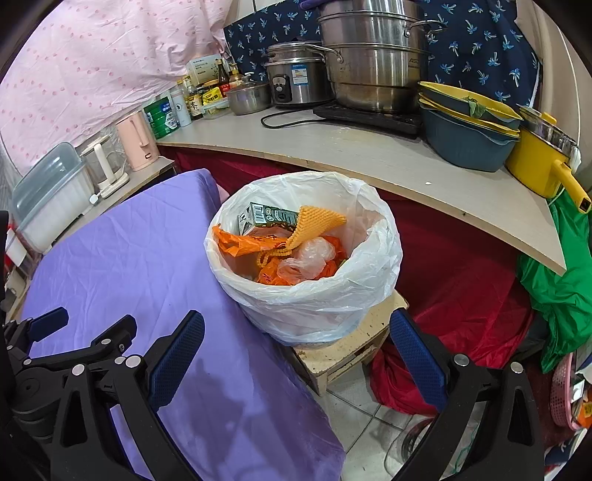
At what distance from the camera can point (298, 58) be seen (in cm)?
55.9

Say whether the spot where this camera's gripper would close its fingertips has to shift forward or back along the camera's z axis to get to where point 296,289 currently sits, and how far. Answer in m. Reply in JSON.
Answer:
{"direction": "forward", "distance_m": 0.089}

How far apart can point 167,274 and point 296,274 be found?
0.190 metres

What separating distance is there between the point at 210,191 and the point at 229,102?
0.504m

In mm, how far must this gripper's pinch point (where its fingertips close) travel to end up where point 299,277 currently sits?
178

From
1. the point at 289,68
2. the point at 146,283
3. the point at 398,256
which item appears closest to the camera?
the point at 398,256

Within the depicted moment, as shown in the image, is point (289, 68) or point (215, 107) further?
point (215, 107)

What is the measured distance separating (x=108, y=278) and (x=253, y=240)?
0.939 ft

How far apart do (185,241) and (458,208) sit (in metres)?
0.421

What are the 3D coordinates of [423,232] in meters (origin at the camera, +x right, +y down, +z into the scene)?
(0.259, -0.034, 0.420)

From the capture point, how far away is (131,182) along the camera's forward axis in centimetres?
67.3

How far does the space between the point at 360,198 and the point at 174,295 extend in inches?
11.93

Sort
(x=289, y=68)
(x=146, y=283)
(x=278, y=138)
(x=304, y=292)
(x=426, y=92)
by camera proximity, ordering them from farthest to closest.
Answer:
(x=289, y=68) > (x=278, y=138) > (x=426, y=92) > (x=146, y=283) > (x=304, y=292)

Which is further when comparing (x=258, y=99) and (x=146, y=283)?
(x=258, y=99)

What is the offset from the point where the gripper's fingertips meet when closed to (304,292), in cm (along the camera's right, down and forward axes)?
(0.6, 0.5, 8.6)

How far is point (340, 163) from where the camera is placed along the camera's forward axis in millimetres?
371

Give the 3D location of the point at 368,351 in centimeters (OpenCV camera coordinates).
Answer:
(22.0, 31.9, 63.9)

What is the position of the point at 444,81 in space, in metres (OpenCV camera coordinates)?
(0.516, -0.588, 0.513)

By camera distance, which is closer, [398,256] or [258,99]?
[398,256]

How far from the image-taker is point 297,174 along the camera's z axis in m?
0.389

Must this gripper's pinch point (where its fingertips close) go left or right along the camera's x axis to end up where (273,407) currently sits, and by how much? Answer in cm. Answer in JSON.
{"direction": "left", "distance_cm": 2.5}

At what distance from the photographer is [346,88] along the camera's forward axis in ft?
1.470

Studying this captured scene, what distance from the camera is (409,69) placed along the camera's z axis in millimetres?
352

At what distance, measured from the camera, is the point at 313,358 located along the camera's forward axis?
41.5cm

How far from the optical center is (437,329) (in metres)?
0.524

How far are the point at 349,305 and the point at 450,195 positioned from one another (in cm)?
23.1

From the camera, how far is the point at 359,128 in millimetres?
494
